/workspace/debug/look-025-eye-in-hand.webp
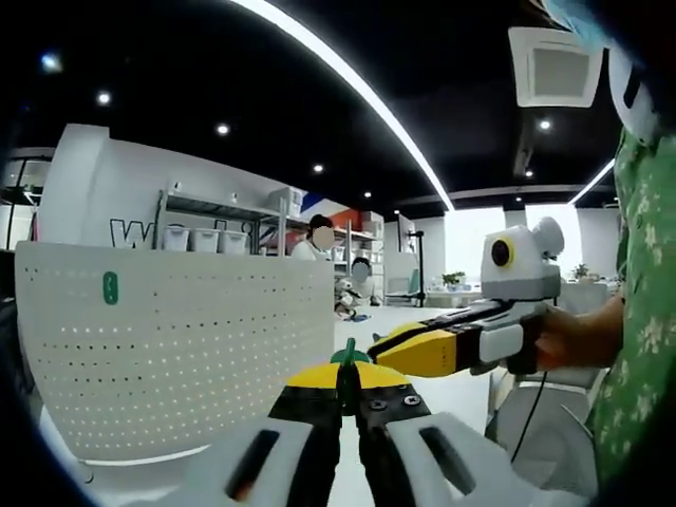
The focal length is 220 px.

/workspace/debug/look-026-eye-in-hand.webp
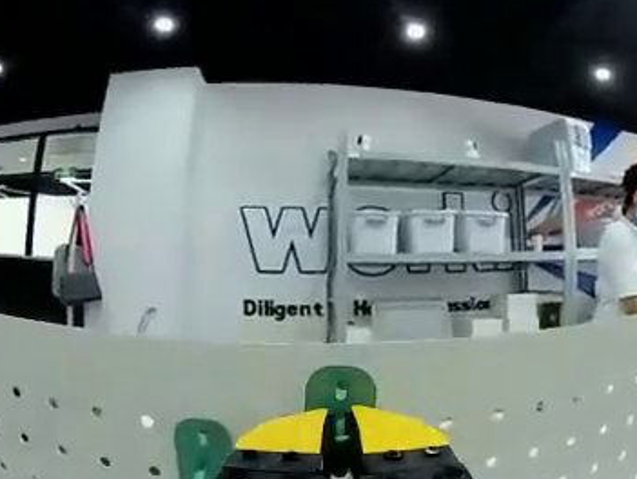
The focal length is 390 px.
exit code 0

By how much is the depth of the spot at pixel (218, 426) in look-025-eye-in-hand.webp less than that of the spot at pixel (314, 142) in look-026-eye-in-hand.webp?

2.42 meters.

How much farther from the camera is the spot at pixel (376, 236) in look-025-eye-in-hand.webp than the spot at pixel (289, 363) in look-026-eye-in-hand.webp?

4.90 meters.

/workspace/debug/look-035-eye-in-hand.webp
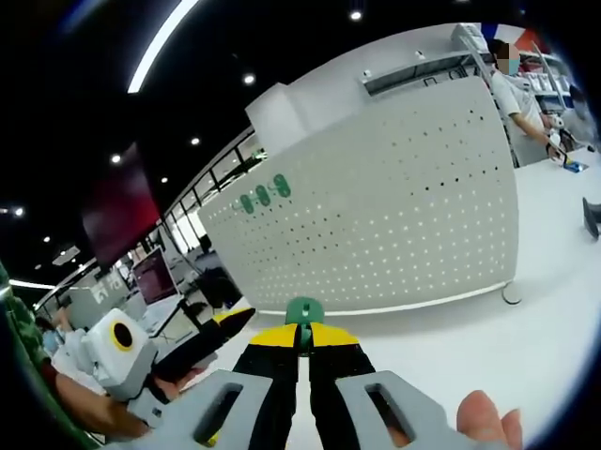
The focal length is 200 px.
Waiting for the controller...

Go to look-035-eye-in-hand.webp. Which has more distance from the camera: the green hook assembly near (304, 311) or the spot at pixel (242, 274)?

The spot at pixel (242, 274).

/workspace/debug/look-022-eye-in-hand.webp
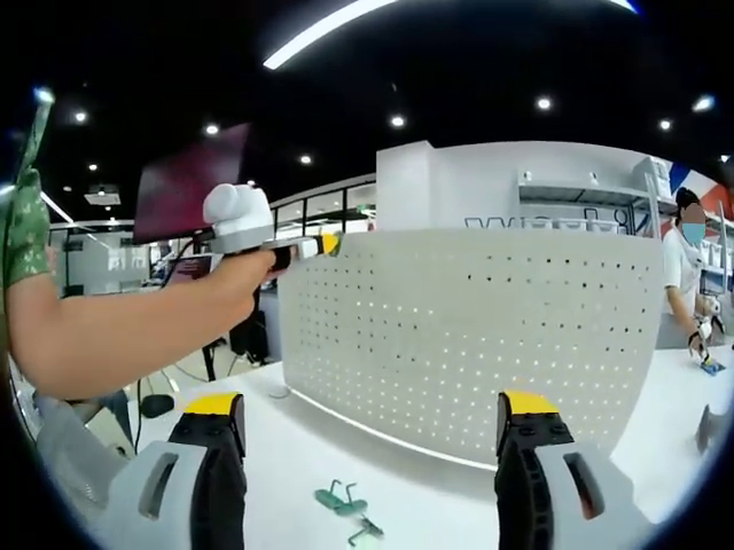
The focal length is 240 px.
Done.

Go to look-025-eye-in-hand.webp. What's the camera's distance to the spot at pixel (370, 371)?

0.09 meters.

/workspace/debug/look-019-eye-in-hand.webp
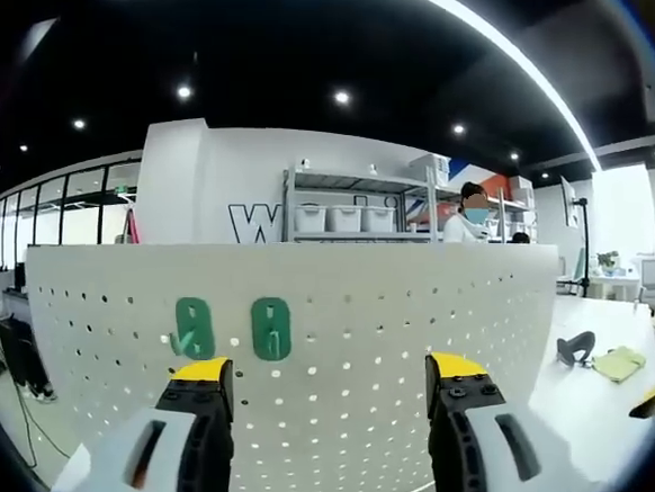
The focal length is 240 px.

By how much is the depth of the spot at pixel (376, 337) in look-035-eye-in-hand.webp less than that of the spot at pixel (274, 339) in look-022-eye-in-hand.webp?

2.10 meters.

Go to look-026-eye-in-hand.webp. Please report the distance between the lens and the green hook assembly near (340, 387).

0.12 meters.

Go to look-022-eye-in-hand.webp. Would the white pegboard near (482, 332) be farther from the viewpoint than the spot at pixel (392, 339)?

No.

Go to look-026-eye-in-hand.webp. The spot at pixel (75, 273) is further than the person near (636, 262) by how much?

0.99 meters.

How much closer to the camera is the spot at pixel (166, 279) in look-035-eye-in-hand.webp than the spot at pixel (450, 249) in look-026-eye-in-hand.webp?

1.38 meters.

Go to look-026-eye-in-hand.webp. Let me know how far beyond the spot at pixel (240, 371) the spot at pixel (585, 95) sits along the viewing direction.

2.75 meters.

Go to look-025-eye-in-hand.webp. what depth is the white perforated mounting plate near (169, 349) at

0.24 meters.

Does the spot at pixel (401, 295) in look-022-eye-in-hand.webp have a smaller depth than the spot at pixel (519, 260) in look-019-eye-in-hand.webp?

No.

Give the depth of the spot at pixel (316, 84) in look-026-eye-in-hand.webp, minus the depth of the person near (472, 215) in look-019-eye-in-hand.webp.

1.40 meters.

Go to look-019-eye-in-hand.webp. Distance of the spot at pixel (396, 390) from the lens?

0.17 meters.

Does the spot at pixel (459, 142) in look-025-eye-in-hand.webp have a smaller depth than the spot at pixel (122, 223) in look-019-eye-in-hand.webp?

No.

